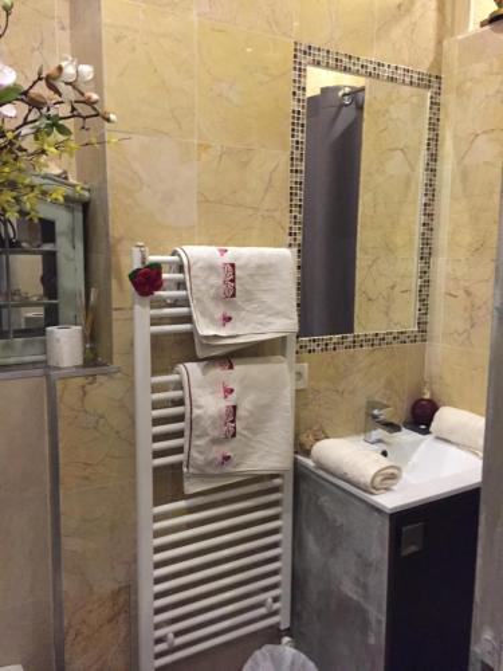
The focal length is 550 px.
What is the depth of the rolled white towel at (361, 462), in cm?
158.0
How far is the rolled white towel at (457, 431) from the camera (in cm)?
191.9
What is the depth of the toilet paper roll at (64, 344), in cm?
145.3
